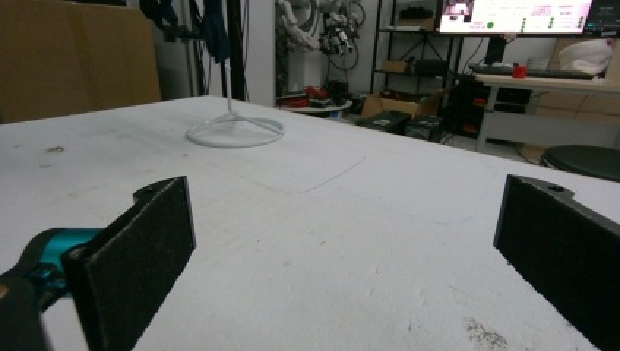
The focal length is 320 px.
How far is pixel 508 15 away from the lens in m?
1.411

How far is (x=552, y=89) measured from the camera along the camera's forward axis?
115.1 cm

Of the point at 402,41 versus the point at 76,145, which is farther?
the point at 402,41

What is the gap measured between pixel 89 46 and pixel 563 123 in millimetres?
2350

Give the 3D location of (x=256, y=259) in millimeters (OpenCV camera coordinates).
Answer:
(-34, 54, 203)

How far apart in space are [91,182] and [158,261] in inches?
11.20

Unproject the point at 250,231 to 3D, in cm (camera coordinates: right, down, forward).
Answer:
(-4.3, 4.1, 23.1)

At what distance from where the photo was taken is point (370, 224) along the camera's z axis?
0.245 meters

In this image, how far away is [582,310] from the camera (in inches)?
2.62

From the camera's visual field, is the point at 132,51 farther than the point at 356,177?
Yes

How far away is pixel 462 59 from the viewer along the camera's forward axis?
282.7cm

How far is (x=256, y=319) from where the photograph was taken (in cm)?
16.1

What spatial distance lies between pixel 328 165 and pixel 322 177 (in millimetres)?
34

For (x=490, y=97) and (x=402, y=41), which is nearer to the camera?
(x=490, y=97)

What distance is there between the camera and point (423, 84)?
10.023ft

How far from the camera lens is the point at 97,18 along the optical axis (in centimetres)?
154.7

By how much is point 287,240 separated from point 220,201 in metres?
0.081
